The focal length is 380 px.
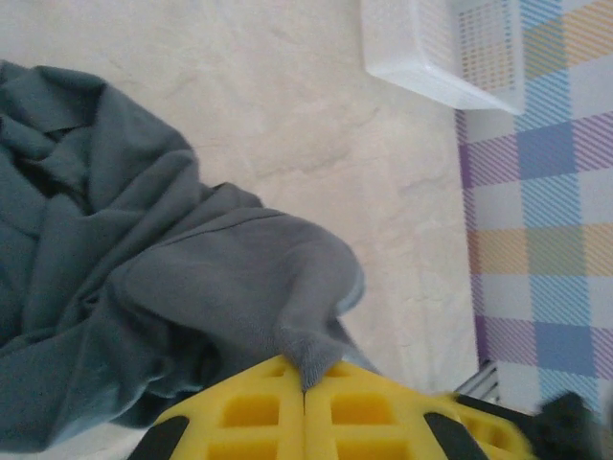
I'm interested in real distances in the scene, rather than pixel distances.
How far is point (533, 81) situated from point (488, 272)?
35.7 cm

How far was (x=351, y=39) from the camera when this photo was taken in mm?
495

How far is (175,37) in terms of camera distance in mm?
331

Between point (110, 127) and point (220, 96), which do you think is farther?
point (220, 96)

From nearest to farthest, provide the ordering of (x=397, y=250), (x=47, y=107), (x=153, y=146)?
(x=47, y=107)
(x=153, y=146)
(x=397, y=250)

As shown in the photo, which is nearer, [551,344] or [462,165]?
[551,344]

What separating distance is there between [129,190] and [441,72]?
0.371 metres

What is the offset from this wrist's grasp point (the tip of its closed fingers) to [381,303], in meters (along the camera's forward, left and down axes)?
(0.415, -0.108, 0.062)

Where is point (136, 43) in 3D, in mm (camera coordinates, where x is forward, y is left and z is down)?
(308, 136, -155)

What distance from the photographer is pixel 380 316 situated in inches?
19.88

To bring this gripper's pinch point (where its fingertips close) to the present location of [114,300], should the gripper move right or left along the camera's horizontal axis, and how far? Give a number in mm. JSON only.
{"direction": "left", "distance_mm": 107}

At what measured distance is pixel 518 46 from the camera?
0.631 metres

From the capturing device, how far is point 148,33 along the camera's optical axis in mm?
316

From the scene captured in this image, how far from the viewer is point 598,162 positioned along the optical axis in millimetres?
601

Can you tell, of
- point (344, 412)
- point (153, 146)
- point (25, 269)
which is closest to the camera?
point (344, 412)

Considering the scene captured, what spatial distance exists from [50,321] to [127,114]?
0.142 meters

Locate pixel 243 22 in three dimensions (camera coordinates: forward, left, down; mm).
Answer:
(381, 59, -213)

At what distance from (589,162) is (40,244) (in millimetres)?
746

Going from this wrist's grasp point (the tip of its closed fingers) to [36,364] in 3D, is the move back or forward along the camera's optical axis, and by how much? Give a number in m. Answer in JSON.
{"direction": "forward", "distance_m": 0.097}

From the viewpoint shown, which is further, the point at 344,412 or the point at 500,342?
the point at 500,342

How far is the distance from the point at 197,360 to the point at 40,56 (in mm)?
239

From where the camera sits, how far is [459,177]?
2.243 feet

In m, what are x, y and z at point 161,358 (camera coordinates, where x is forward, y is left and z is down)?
(0.219, 0.082, 0.075)

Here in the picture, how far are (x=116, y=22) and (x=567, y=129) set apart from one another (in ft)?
2.234

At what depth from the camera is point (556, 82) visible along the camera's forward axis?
0.632m

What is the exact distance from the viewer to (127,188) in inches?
10.15

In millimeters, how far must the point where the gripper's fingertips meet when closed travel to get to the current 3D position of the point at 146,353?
155
